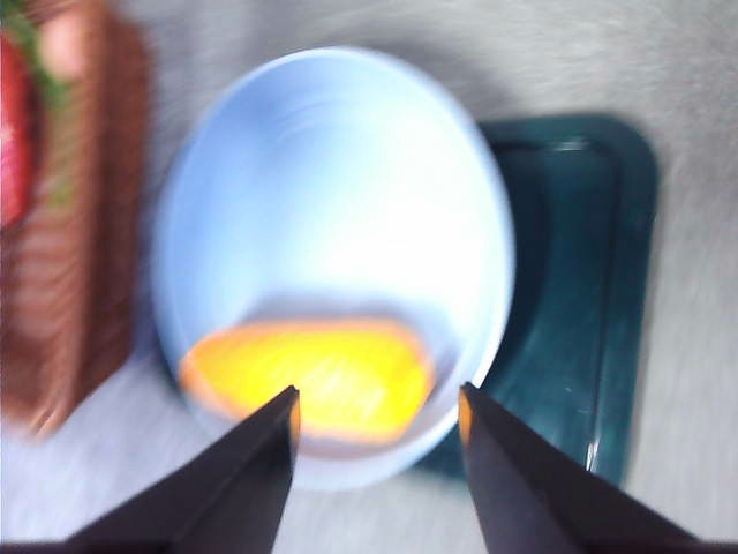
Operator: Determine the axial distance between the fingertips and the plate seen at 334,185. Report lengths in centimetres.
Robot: 15.5 centimetres.
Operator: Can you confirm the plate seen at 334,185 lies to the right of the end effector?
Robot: No.
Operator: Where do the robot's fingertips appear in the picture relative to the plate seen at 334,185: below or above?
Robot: Below.
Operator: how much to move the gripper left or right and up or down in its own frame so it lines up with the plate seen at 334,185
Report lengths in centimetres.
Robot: Left by 2.2 centimetres and up by 2.0 centimetres.
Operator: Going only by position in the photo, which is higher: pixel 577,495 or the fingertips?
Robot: The fingertips.
